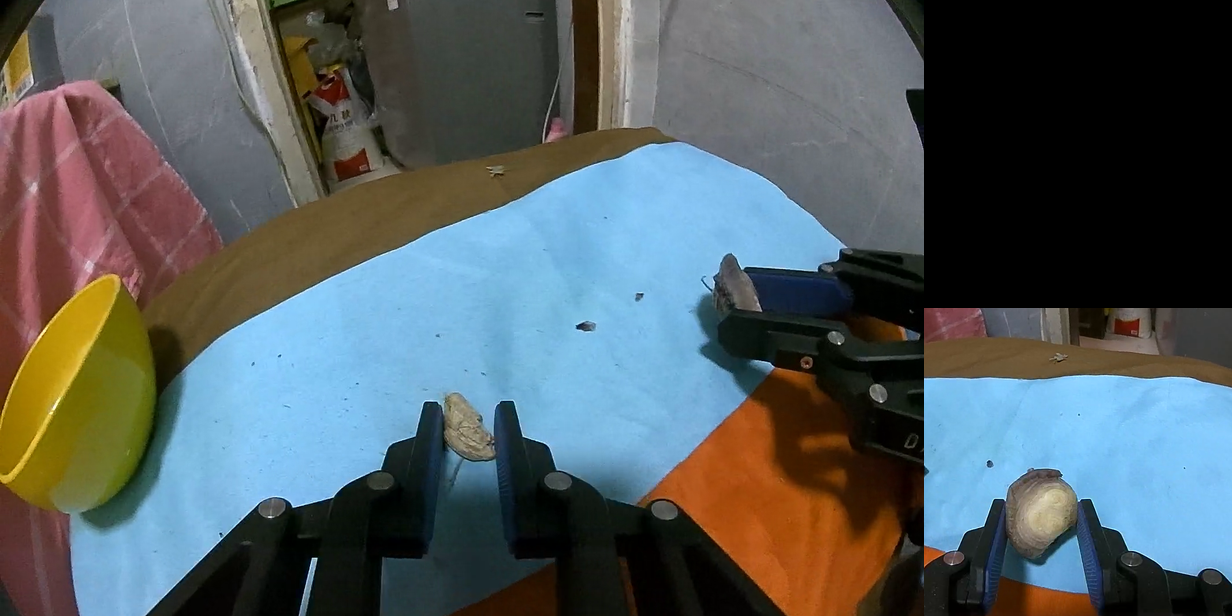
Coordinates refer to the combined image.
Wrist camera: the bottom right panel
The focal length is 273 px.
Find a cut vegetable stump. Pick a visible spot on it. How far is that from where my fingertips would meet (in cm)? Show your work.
Where the fingertips would meet: at (1040, 512), depth ≈ 12.9 cm
Cut vegetable stump: at (1041, 512), depth ≈ 10.9 cm
Forward = object depth - fingertip depth = 10.9 - 12.9 = -2.0 cm
Right of the fingertips ≈ 0.0 cm
Down from the fingertips ≈ -0.5 cm
Total distance = √(forward² + right² + down²) = √((-2.0)² + 0.0² + (-0.5)²) = 2.1 cm
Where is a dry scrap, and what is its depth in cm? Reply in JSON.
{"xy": [1058, 358], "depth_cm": 22.6}
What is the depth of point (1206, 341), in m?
0.838
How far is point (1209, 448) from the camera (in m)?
0.121
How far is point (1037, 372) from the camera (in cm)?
21.9
